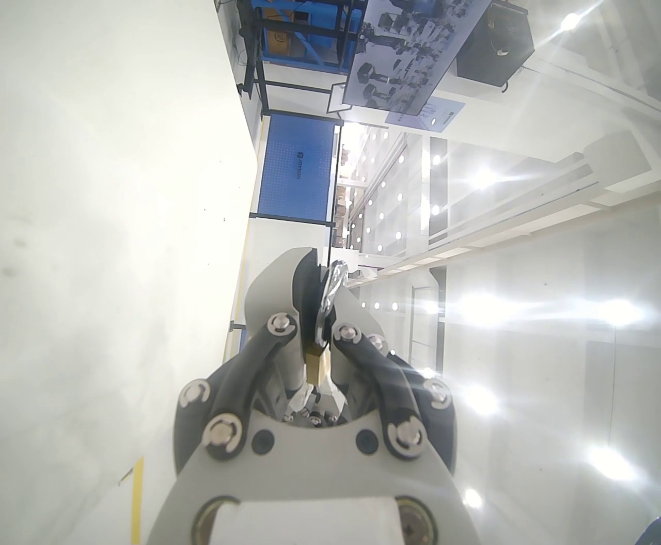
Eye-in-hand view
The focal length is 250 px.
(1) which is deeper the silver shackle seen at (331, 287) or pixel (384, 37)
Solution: Pixel (384, 37) is the more distant one.
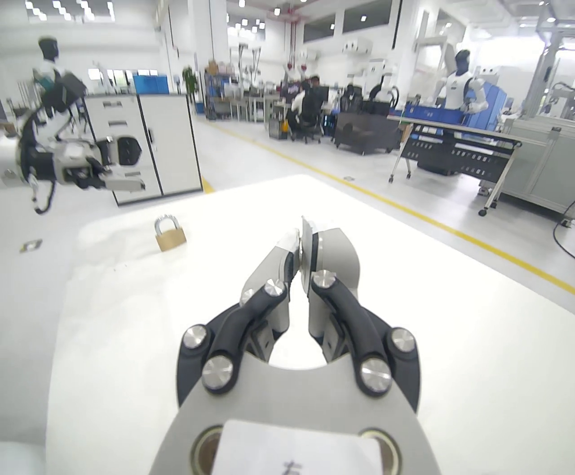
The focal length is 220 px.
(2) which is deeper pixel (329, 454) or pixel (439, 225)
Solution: Pixel (439, 225) is the more distant one.
